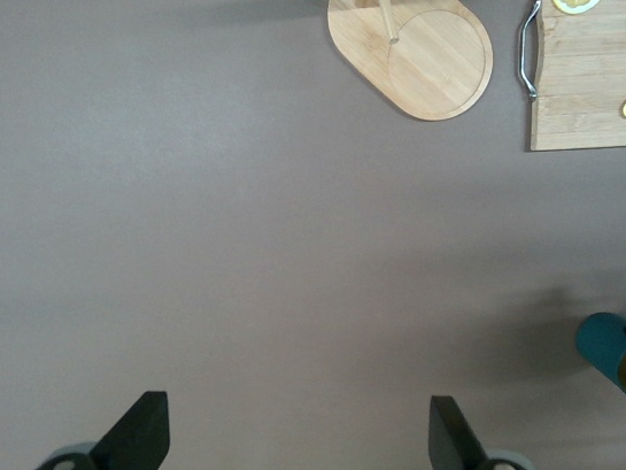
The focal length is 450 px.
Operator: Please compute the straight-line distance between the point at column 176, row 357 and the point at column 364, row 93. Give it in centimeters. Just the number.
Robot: 43.9
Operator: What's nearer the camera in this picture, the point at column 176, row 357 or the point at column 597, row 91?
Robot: point at column 597, row 91
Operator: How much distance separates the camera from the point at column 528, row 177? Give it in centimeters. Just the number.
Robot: 57.1
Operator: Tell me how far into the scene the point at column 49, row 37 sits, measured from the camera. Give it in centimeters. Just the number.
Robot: 55.8
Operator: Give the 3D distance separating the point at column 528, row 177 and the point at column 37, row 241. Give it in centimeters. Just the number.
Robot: 65.5
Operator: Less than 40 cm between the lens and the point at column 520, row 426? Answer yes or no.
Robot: no
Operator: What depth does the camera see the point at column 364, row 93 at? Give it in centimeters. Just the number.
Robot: 56.0
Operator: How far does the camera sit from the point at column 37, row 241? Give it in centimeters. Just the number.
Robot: 60.3
